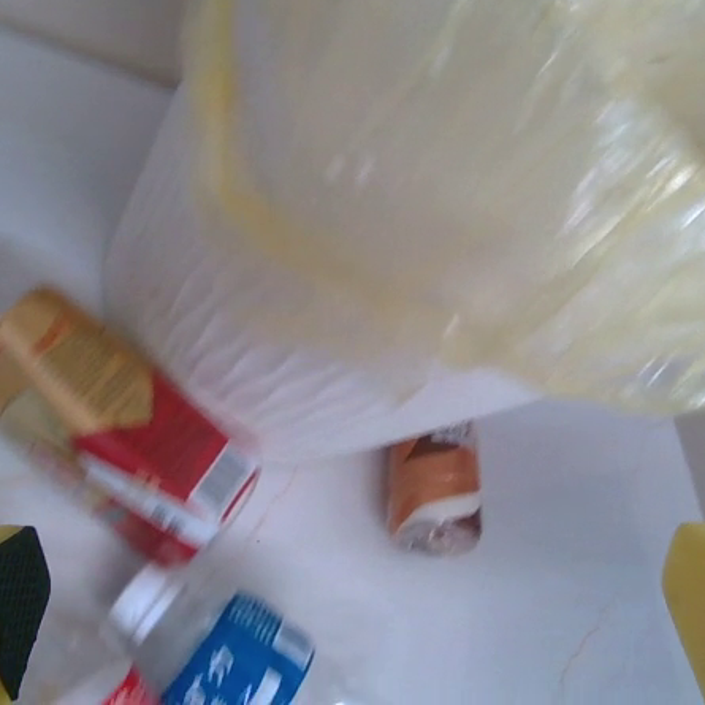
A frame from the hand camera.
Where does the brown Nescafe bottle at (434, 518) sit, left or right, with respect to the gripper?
right

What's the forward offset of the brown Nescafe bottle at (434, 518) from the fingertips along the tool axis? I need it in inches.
8.3 in

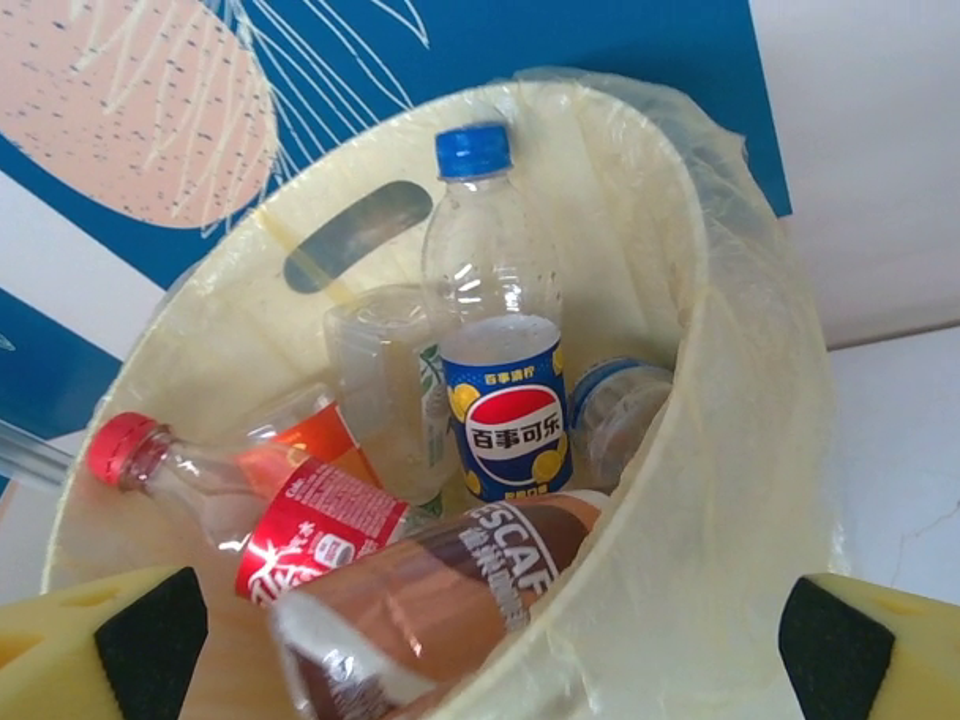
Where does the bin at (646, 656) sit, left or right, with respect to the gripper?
right

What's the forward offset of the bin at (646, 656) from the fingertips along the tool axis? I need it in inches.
0.8 in

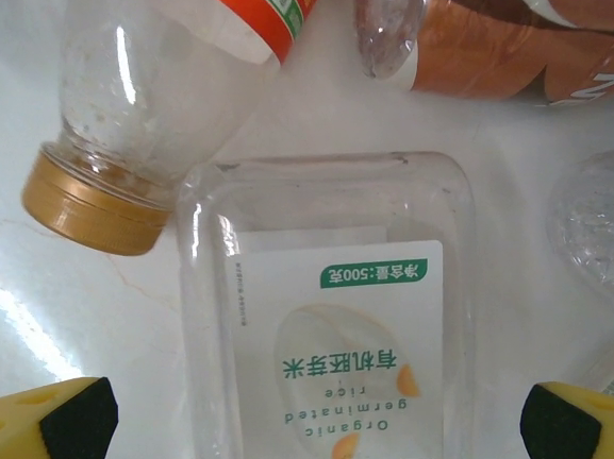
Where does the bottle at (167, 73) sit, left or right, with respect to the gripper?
left

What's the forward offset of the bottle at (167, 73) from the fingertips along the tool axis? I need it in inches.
2.1 in

